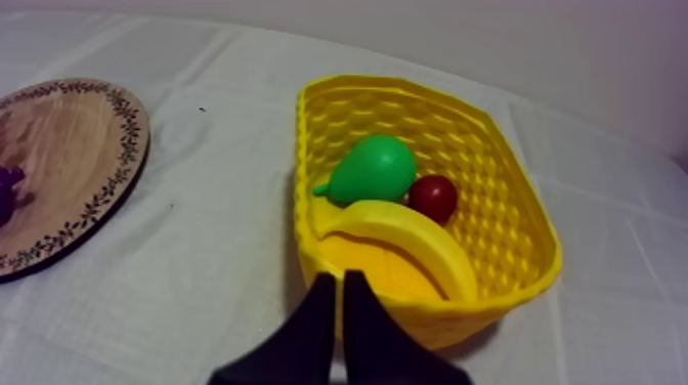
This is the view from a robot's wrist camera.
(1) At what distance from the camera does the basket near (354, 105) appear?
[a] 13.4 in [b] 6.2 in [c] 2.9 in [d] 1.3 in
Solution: [a]
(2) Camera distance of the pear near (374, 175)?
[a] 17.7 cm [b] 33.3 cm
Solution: [b]
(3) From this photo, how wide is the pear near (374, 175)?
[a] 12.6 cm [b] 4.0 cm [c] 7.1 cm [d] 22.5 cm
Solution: [c]
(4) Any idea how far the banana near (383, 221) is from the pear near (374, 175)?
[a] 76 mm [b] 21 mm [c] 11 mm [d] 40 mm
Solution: [d]
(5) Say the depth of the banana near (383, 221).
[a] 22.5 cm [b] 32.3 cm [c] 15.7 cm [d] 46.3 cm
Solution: [b]
